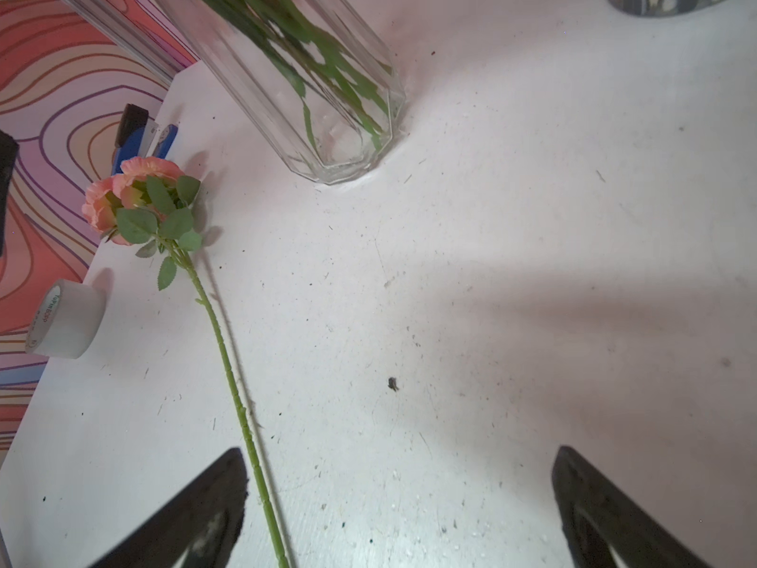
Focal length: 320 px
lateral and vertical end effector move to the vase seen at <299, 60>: 0.065 m left / 0.115 m up
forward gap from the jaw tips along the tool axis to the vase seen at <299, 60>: 0.168 m
